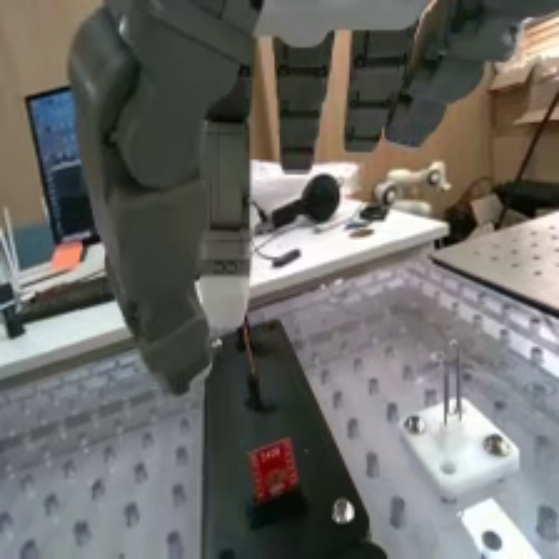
The small red rectangular circuit board at (275, 467) is how far from the spot at (398, 188)? (in millimetres) Tell me briefly. If it isn't there, say "n/a".
Answer: That's roughly 2669 millimetres.
How far does the chunky white block lie from the point of view of this shot? (in millimetres) Tell me briefly. If it isn't there, say "n/a".
Answer: It's about 158 millimetres away.
What is the depth value of the spot at (427, 333)? (in millimetres) Tell me briefly.
Answer: Roughly 261 millimetres from the viewpoint.
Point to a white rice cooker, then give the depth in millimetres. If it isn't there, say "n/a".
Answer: n/a
What's the camera depth reading for the little black holder at (278, 510)? (in millimetres) Answer in a sentence. If it isn't there, say "n/a".
Answer: The camera is 147 millimetres from the little black holder at (278, 510).
Point to the long smooth black plate. If it isn't there, say "n/a".
Answer: (223, 430)
